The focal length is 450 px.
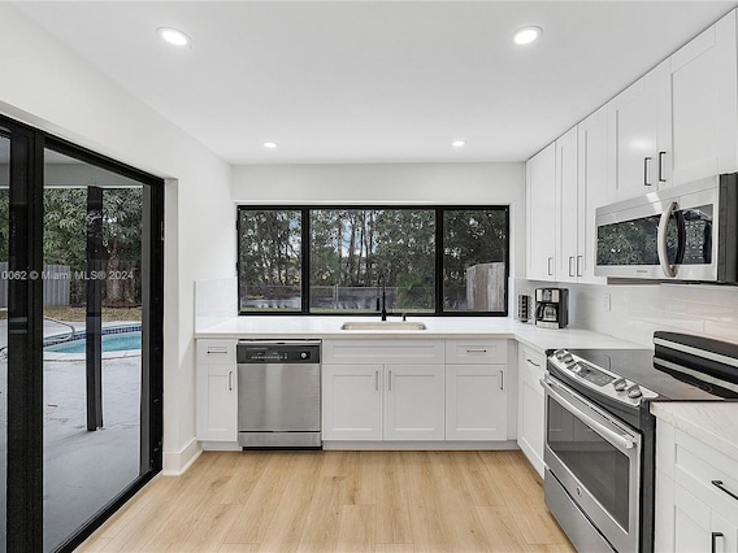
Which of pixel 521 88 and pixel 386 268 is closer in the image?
pixel 521 88

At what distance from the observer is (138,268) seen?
2850mm

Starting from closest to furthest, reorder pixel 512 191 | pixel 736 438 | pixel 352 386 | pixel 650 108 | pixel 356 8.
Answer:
pixel 736 438
pixel 356 8
pixel 650 108
pixel 352 386
pixel 512 191

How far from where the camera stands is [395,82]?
223 centimetres

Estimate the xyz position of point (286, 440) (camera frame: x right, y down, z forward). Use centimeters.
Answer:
(-61, 121, 333)

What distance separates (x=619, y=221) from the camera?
7.08 feet

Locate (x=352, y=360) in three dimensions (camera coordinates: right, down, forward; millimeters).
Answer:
(-116, 618, 3304)

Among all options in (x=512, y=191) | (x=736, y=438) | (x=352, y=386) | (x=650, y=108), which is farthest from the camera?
(x=512, y=191)

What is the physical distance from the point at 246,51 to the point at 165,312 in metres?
1.83

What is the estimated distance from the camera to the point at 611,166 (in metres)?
2.39

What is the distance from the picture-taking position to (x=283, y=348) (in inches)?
130

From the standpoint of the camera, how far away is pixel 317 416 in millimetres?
3305

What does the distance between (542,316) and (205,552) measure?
270 cm

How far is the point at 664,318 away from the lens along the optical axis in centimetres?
247

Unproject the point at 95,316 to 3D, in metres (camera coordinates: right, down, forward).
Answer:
(-1.45, 0.21, 2.43)

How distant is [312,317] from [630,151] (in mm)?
2919

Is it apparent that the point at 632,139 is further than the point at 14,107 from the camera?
Yes

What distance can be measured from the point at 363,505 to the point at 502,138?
101 inches

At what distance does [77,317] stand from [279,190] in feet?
6.91

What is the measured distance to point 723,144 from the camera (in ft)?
5.25

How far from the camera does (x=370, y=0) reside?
157 cm

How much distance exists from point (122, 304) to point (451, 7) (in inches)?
92.3

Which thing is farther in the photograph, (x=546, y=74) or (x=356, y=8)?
(x=546, y=74)
